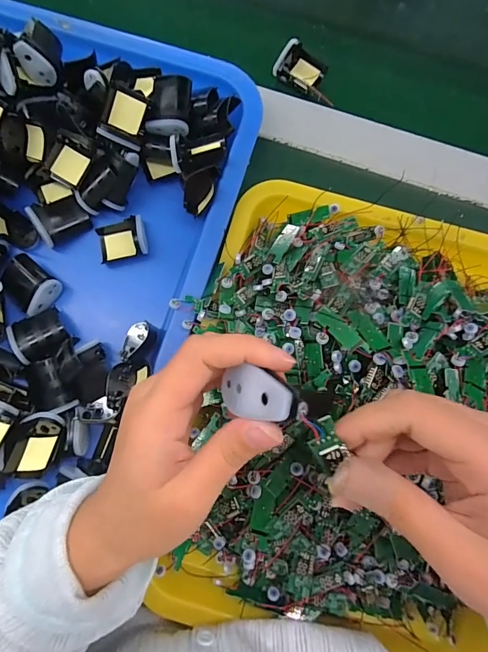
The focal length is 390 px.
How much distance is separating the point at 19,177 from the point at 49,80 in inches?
3.35

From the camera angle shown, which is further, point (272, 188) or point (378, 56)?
point (378, 56)

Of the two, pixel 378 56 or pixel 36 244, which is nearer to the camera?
pixel 36 244

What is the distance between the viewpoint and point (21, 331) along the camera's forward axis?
0.991ft

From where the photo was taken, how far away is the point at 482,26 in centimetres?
40.2

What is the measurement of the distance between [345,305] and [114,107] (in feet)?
0.798

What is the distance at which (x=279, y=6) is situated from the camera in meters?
0.389

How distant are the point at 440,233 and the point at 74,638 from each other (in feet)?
1.179

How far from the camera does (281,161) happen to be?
1.148 ft

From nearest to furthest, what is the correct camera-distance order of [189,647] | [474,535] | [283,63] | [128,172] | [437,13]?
[474,535] → [189,647] → [128,172] → [283,63] → [437,13]

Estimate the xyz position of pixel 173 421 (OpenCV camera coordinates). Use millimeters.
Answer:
(-28, 38, 154)

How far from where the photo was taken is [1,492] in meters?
0.292

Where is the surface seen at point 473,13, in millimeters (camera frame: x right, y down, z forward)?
(234, -319, 395)

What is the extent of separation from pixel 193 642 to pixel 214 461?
0.151 metres

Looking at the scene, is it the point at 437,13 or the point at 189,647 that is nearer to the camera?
the point at 189,647

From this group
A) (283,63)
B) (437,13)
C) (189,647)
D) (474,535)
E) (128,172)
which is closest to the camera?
(474,535)

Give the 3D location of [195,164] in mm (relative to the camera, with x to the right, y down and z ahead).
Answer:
(-38, -126, 297)

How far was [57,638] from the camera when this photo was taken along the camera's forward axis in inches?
7.87

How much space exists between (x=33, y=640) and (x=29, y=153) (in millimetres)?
335

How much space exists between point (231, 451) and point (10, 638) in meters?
0.152

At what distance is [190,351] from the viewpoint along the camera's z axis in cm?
15.4

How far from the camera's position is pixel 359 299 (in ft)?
0.922

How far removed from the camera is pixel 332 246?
0.306 metres
